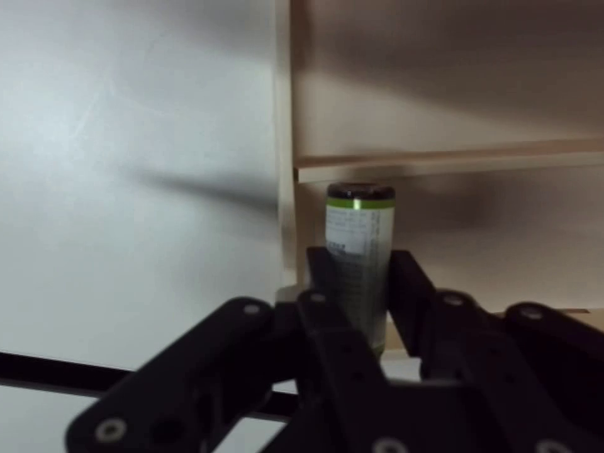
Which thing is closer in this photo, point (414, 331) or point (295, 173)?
point (414, 331)

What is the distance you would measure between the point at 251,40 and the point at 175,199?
0.082m

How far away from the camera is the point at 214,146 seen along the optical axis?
216 mm

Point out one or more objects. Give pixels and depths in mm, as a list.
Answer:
- small white vial (360,230): 160 mm

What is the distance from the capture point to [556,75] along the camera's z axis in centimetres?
22.5

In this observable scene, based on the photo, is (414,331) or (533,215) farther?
(533,215)

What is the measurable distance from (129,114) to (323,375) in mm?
163

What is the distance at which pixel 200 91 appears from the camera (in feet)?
0.683

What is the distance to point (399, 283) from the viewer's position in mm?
156

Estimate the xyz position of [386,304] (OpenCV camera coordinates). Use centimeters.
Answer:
(3.0, 2.8, 16.9)

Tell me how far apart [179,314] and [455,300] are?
0.500 feet

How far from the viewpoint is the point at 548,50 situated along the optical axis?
0.221 metres

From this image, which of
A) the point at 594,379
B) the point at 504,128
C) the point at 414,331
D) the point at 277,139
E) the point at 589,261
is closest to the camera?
the point at 594,379

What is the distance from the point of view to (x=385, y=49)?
0.693ft

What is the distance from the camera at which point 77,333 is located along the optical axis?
0.232 meters

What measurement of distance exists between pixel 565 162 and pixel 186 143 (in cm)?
18.1

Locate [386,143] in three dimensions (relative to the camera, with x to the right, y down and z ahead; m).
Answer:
(0.040, -0.040, 0.223)

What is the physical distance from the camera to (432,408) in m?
0.091
